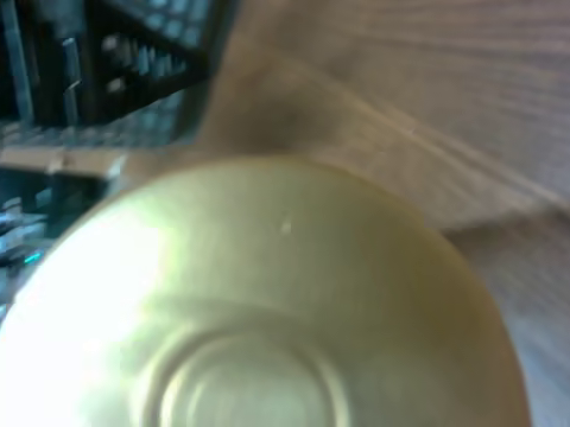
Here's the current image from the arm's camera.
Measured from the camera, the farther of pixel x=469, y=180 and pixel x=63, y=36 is pixel x=469, y=180.
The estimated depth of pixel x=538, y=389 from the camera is 8.3in.
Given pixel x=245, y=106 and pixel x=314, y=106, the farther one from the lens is pixel x=245, y=106.
